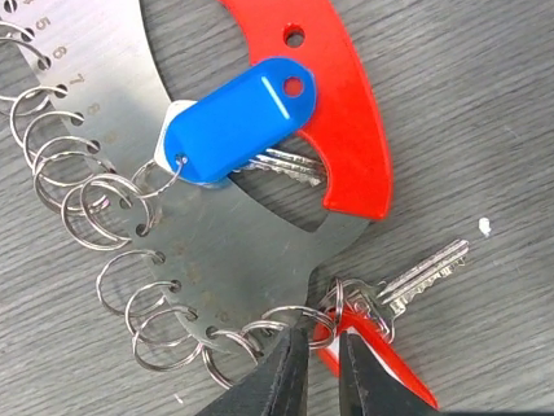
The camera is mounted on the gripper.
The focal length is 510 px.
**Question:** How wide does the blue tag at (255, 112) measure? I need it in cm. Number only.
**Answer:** 2.1

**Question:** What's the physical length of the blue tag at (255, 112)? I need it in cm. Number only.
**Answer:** 5.0

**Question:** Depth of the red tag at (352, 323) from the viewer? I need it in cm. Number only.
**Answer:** 15.5

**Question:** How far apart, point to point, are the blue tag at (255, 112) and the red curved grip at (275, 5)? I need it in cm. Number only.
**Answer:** 3.3

